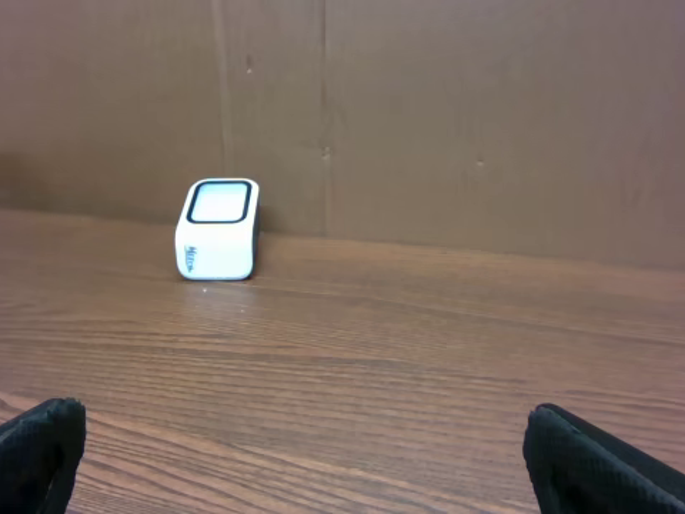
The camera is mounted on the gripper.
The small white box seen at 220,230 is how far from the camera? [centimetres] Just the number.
51.8
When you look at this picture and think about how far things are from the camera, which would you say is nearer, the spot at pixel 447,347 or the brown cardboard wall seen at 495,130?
spot at pixel 447,347
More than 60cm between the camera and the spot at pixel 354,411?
Nope.
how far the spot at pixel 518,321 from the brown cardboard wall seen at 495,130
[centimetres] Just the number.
23.1
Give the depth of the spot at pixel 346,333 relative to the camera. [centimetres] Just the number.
44.5
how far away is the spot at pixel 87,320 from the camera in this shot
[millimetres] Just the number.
455
